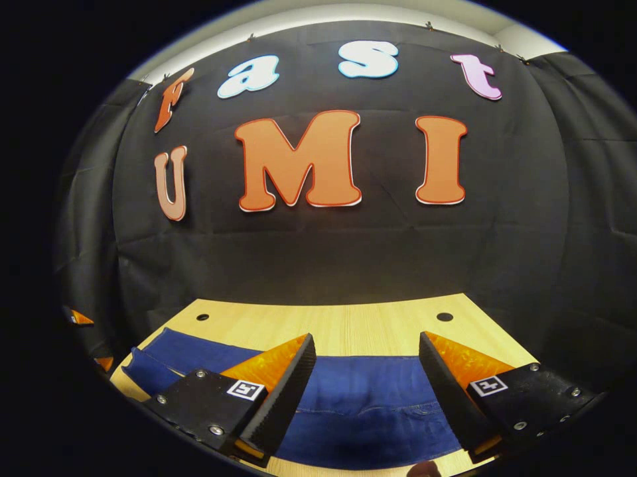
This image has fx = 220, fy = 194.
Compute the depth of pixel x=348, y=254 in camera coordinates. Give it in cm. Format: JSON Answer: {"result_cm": 59.5}
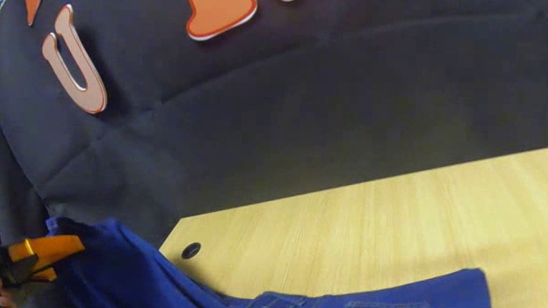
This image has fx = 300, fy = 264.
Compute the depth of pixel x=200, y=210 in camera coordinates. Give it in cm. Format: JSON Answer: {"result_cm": 71.5}
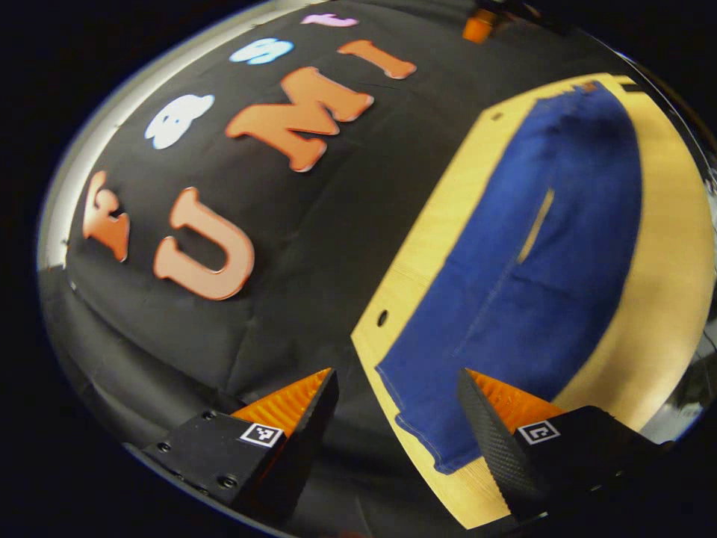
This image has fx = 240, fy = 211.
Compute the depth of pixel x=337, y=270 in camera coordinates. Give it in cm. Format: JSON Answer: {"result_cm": 74.2}
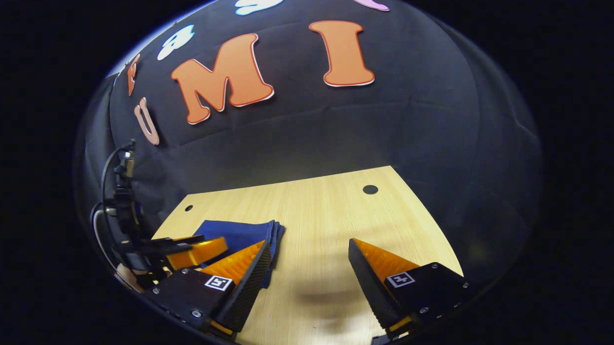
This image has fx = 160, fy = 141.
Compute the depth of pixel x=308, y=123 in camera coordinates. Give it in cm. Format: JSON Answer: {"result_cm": 49.4}
